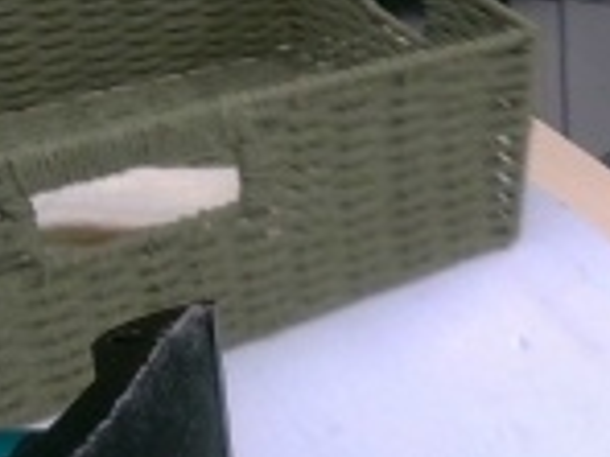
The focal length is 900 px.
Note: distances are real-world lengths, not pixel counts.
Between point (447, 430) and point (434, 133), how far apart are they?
5.35 inches

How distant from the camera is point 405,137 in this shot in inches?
16.13

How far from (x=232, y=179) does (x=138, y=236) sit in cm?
13.0

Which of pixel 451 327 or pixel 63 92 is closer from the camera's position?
pixel 451 327

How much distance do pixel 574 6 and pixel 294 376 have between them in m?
2.284

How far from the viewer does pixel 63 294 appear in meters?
0.371

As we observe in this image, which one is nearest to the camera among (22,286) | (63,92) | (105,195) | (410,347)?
(22,286)

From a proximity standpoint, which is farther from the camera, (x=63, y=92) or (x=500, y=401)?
(x=63, y=92)

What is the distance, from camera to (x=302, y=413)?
387 millimetres

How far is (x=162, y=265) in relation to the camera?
385 mm

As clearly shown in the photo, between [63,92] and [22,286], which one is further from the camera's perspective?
[63,92]

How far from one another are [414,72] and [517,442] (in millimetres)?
165

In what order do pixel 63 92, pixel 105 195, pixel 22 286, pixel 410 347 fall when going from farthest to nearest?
1. pixel 63 92
2. pixel 105 195
3. pixel 410 347
4. pixel 22 286

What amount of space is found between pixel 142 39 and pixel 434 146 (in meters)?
0.261

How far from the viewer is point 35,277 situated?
0.363 m

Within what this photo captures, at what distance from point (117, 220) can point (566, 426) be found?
24.4cm

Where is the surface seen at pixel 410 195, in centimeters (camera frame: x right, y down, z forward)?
(5.1, -1.5, 42.7)

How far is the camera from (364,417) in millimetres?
383

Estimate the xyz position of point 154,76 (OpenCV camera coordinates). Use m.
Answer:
(-0.094, -0.098, 0.624)

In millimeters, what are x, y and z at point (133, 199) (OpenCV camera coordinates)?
(-85, -14, 487)

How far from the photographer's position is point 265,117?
0.372 metres

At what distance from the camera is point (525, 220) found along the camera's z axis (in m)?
0.495

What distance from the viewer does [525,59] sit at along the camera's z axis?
416 mm
